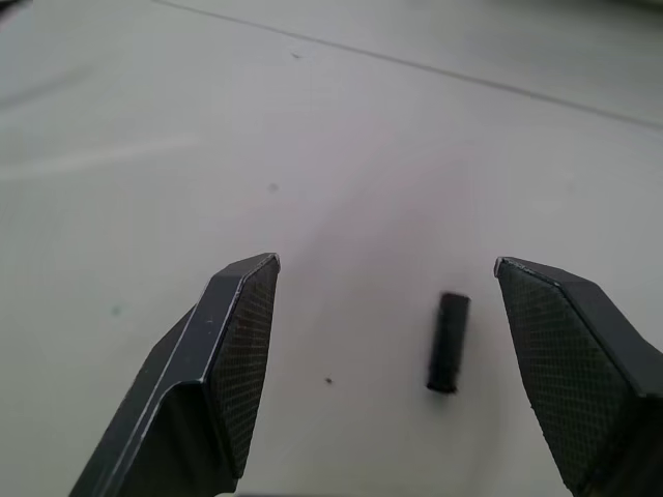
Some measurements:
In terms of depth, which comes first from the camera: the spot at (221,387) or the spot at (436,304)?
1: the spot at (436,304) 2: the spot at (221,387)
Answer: 2
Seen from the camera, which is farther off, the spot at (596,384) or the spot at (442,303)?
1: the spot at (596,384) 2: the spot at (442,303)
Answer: 2
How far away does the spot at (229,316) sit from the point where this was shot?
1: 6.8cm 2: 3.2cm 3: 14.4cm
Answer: 1
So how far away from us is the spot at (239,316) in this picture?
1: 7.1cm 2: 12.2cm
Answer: 1
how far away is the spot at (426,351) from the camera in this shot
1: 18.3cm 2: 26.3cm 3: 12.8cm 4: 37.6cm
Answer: 3
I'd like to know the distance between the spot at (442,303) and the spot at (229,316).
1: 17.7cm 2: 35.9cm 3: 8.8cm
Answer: 3
